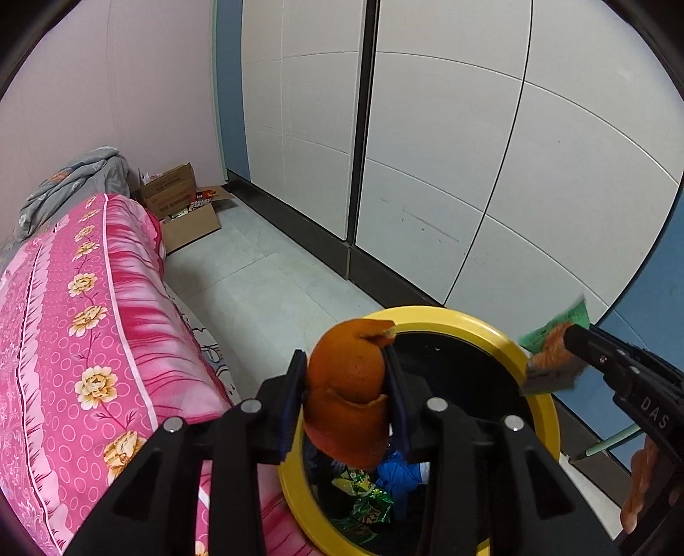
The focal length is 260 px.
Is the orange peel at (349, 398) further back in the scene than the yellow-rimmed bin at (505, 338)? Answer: No
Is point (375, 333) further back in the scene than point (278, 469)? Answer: No
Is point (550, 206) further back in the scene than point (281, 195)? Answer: No
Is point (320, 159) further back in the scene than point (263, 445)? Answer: Yes
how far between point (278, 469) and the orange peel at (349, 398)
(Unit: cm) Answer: 12.3
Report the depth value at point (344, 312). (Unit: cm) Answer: 96.3
